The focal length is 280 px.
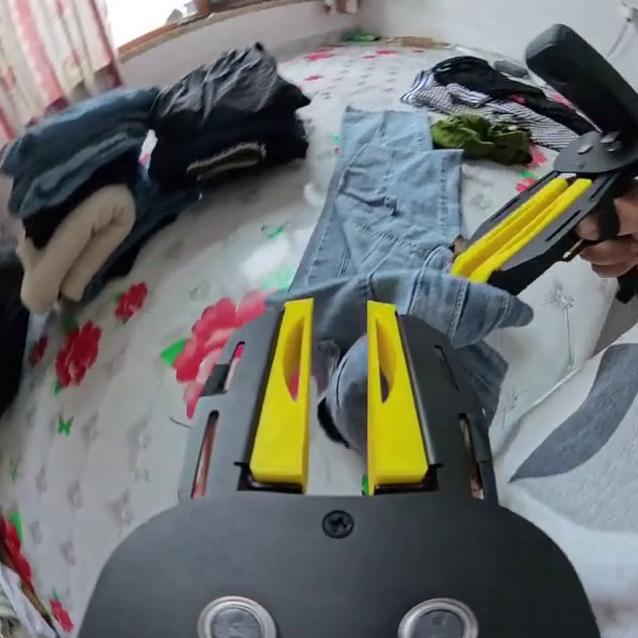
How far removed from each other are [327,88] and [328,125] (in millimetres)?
423

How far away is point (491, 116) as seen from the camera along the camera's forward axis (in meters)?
0.665

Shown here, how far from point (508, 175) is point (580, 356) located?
1.598ft

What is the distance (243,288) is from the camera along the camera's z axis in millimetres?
507

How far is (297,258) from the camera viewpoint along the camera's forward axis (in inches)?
20.48

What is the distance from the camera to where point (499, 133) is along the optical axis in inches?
21.43

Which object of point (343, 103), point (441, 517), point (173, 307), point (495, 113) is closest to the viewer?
point (441, 517)

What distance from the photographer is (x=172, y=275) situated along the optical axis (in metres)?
0.560

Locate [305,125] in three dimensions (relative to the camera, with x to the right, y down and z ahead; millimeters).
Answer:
(-54, -624, 796)

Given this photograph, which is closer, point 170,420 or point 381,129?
point 170,420

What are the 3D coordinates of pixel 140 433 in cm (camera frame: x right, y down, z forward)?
(-30.2, 19.3, 40.7)

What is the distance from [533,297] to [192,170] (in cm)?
73.6

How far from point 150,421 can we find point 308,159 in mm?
698

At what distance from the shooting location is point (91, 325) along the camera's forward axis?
542 millimetres

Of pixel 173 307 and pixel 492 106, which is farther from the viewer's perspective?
pixel 492 106

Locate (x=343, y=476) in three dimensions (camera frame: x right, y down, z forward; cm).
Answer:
(2.6, 19.1, 31.6)

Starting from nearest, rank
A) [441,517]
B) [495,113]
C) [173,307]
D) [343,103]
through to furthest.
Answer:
[441,517] < [173,307] < [495,113] < [343,103]

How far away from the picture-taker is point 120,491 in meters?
0.361

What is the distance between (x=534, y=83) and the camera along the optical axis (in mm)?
860

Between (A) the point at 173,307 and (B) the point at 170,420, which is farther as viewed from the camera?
(A) the point at 173,307

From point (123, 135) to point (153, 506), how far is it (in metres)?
0.697

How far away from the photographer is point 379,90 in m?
0.908

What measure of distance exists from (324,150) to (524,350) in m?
0.685
